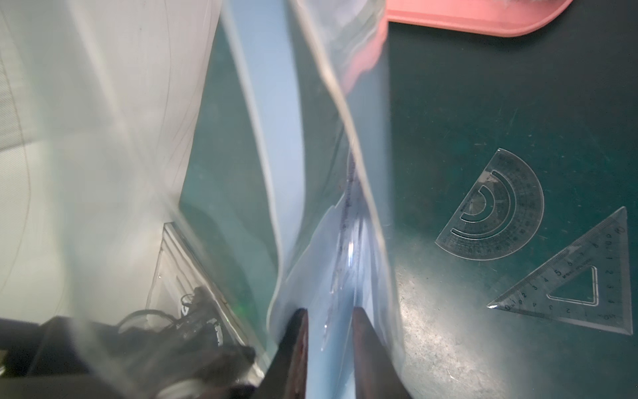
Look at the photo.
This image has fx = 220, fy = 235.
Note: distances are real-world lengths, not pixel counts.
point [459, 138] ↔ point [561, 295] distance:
5.7 inches.
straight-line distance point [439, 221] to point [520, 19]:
6.9 inches.
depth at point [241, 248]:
16.3 inches.
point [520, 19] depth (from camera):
7.4 inches.
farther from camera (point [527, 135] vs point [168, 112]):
Point [168, 112].
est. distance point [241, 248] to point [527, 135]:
16.6 inches.
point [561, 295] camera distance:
7.0 inches.
